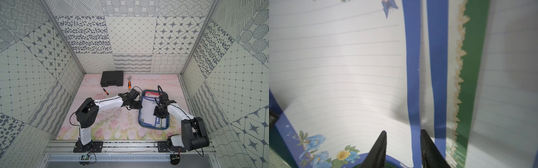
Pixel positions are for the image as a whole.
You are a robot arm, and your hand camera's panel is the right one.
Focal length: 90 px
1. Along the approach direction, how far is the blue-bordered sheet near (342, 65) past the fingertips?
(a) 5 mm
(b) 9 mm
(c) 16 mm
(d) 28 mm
d
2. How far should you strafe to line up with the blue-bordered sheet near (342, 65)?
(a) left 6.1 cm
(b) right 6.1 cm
a
